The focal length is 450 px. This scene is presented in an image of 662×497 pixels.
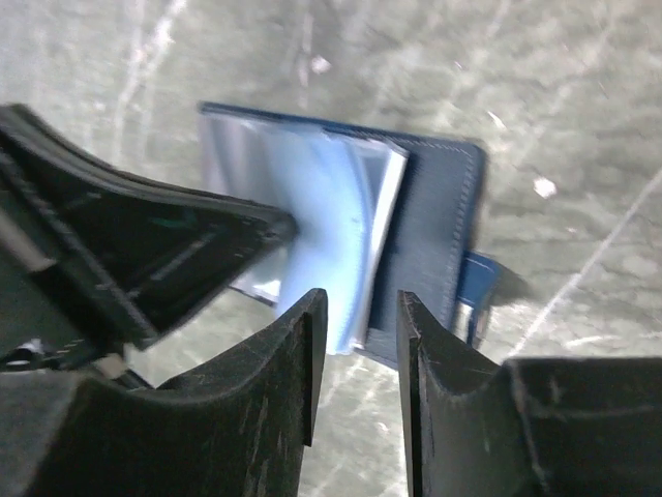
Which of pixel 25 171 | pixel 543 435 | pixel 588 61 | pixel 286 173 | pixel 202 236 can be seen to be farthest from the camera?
pixel 286 173

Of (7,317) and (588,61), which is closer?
(588,61)

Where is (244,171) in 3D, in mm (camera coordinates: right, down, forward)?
(-46, -42, 249)

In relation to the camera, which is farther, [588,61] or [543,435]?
[588,61]

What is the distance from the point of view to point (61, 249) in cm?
16.7

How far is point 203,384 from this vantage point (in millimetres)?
75

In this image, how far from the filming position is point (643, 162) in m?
0.13

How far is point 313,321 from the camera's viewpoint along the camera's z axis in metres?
0.12

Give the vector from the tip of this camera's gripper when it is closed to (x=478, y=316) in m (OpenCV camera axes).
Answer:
(0.049, 0.009, 0.027)

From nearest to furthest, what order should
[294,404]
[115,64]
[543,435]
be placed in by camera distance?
[543,435]
[294,404]
[115,64]

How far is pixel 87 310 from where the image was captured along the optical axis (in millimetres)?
178

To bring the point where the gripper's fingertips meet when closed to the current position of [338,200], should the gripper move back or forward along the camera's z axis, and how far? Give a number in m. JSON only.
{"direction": "forward", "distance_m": 0.054}

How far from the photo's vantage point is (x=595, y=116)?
135 millimetres

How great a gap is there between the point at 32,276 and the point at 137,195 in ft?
0.14

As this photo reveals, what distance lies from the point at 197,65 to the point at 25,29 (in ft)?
0.74

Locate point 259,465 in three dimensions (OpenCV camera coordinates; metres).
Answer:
(-0.011, 0.033, 0.070)

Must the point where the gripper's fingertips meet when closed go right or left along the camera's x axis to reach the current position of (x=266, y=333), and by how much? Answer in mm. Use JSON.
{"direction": "left", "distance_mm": 25}

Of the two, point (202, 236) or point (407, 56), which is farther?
point (202, 236)

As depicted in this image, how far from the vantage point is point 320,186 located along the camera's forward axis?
0.21m

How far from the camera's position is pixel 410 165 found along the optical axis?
0.598 feet

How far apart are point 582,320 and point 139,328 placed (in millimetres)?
169

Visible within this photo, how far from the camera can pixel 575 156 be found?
0.14m

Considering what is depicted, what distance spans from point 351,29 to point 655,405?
190mm

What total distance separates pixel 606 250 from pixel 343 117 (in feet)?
0.39

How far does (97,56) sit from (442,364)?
1.104 ft

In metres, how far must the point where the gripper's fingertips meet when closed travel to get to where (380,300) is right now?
0.06

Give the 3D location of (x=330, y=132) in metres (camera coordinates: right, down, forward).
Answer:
(0.000, -0.052, 0.203)
